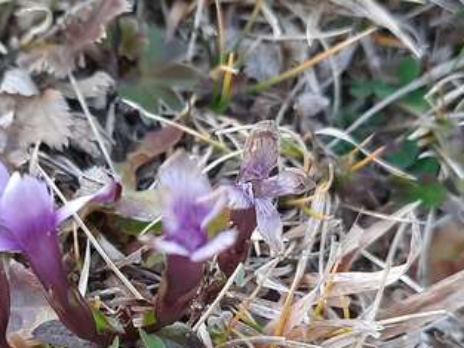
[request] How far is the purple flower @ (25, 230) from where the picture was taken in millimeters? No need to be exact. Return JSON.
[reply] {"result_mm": 165}
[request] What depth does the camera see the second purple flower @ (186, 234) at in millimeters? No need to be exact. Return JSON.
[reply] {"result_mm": 160}
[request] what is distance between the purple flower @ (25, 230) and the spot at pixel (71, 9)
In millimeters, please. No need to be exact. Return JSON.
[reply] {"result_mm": 76}
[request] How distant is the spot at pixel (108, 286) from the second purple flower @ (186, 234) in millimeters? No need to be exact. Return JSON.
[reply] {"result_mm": 45}
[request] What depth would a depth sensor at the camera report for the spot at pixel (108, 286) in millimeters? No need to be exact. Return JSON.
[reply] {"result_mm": 204}
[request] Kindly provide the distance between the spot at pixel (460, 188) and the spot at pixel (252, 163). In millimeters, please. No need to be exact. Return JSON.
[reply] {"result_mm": 58}
